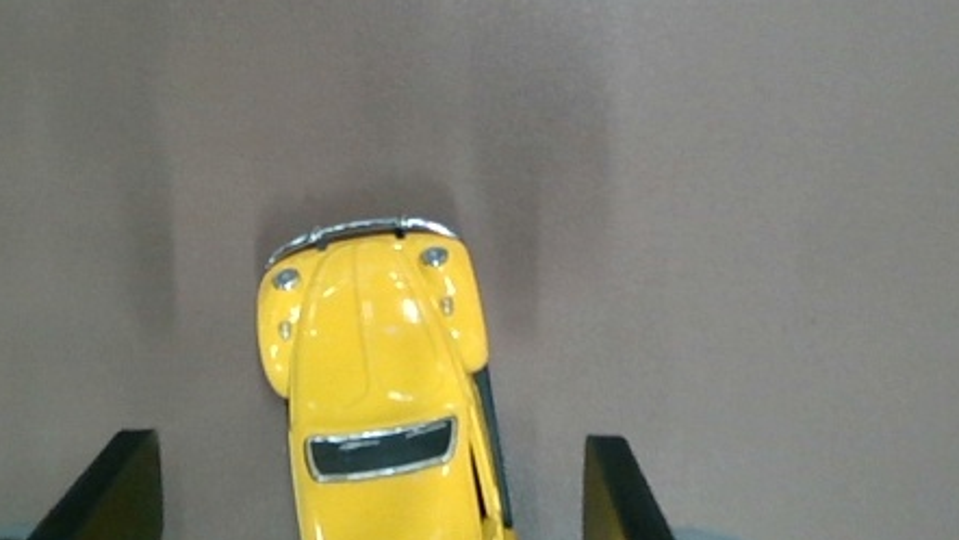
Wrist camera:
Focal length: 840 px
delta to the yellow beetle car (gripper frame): left 0.2 centimeters; up 3.0 centimeters; forward 0.3 centimeters
